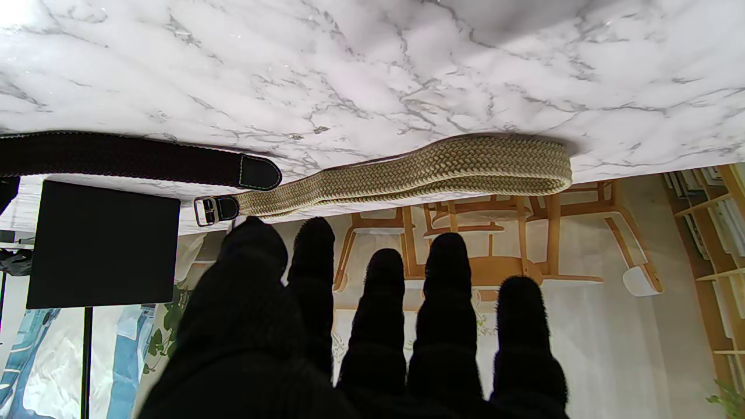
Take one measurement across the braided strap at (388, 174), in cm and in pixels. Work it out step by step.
Real size ≈ 27.9 cm
Opposite edges: (289, 182), (569, 160)
Size in pixels = sqrt((569 - 289)^2 + (182 - 160)^2) = 281 px
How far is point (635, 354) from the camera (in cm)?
50.0
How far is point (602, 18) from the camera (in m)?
0.137
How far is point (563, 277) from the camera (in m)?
0.565
